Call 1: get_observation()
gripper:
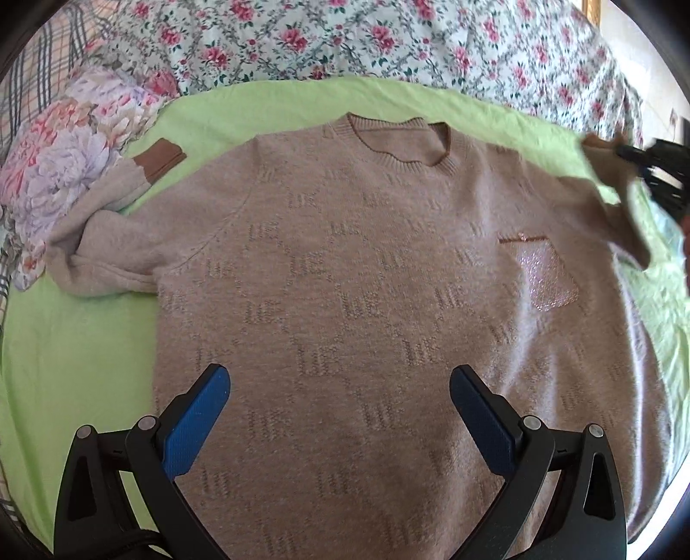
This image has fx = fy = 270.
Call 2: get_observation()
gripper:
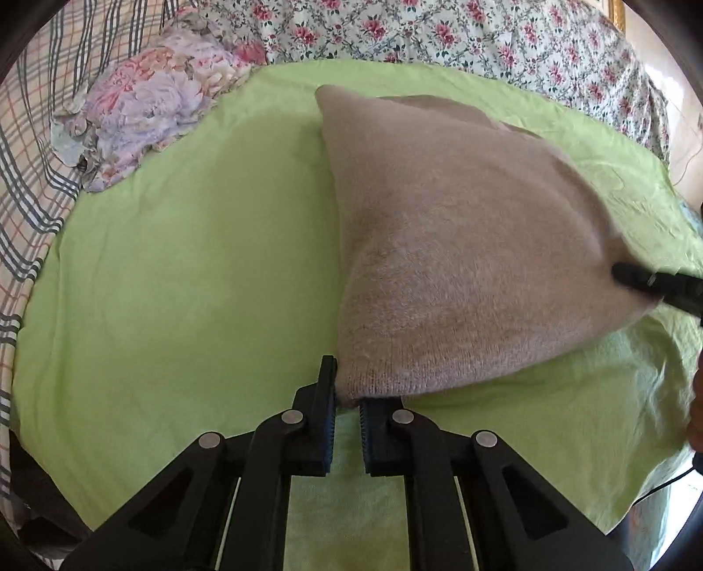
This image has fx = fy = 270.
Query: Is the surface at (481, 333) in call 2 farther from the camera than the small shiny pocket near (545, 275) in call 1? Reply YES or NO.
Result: NO.
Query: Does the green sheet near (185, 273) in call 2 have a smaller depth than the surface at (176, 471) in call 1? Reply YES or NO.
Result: NO.
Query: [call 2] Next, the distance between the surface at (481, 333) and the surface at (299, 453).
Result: 8.4 cm.
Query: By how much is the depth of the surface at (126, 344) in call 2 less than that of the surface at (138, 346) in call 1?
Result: 2.6 cm.
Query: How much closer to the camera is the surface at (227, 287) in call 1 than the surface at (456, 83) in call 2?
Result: 20.4 cm.
